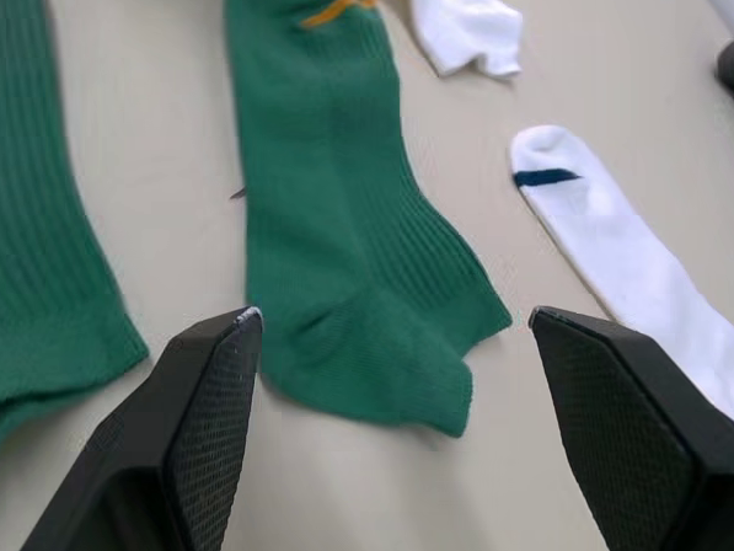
(1) In this image, which is closer: pixel <311, 217> or pixel <322, 47>?
Solution: Pixel <311, 217>.
(2) Is pixel <288, 271> nearer to the point the photo was taken from than pixel <402, 15>? Return a boolean.
Solution: True
(3) Estimate the camera's range to pixel <333, 126>.
Solution: 0.209 meters.
(4) Which is nearest the camera out of pixel <261, 229> and pixel <186, 485>?
Solution: Pixel <186, 485>.
(5) How far is pixel <261, 229> from pixel <311, 217>?
Solution: 0.020 meters.
